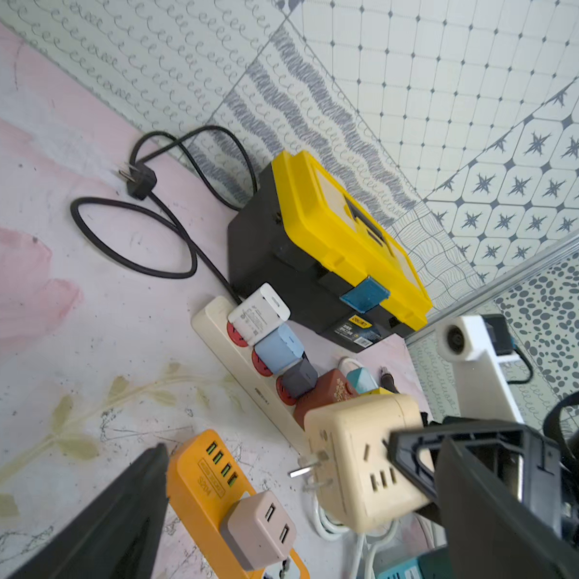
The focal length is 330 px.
Q: What planar nudge makes the fingers point straight at the plug @ [257, 527]?
[1] right 3.4 cm, down 16.7 cm
[2] right 3.4 cm, up 16.7 cm
[3] left 3.4 cm, up 16.7 cm
[4] left 3.4 cm, down 16.7 cm
A: [4]
Q: Project the fingertip-to-plug @ [257, 527] vector onto the approach axis: how long is it?
[1] 3.5 cm
[2] 7.2 cm
[3] 1.7 cm
A: [2]
Q: Compute the distance along the gripper's forward axis from the finger tips to the beige power strip @ [209, 322].
[1] 81.1 cm
[2] 45.1 cm
[3] 25.0 cm
[4] 145.9 cm
A: [3]
